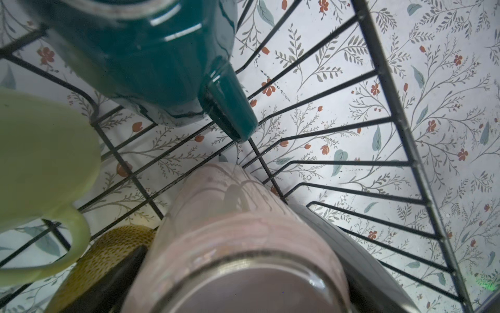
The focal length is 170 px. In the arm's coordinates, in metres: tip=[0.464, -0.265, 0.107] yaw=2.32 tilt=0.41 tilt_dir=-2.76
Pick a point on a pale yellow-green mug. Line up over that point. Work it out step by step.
Pale yellow-green mug: at (40, 162)
Going straight down, the gripper lands at: (219, 194)
Offset right in the image ≈ -0.104 m
Offset up in the image ≈ 0.046 m
Image right, in the arm's axes = (cos(yaw), sin(yaw)) = (cos(2.32), sin(2.32)) = (-0.681, 0.732)
Image up, in the arm's axes = (-sin(yaw), cos(yaw)) = (-0.732, -0.681)
Move = offset right × image right + offset up × image up = -0.104 × (-0.681, 0.732) + 0.046 × (-0.732, -0.681) = (0.037, -0.107) m
New position = tip + move = (0.464, -0.265) + (0.037, -0.107) = (0.501, -0.372) m
Distance to move = √(0.037² + (-0.107)²) = 0.113 m
Lined up before the move (within 0.02 m)? 0.113 ≥ 0.02, so no
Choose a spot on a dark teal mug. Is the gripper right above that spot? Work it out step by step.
Dark teal mug: at (148, 54)
Going straight down, the gripper lands at: (219, 194)
Offset right in the image ≈ -0.031 m
Offset up in the image ≈ 0.083 m
Image right, in the arm's axes = (cos(yaw), sin(yaw)) = (cos(2.32), sin(2.32)) = (-0.681, 0.732)
Image up, in the arm's axes = (-sin(yaw), cos(yaw)) = (-0.732, -0.681)
Move = offset right × image right + offset up × image up = -0.031 × (-0.681, 0.732) + 0.083 × (-0.732, -0.681) = (-0.040, -0.079) m
New position = tip + move = (0.464, -0.265) + (-0.040, -0.079) = (0.424, -0.344) m
Distance to move = √((-0.040)² + (-0.079)²) = 0.089 m
Lined up (within 0.02 m)? 0.089 ≥ 0.02, so no
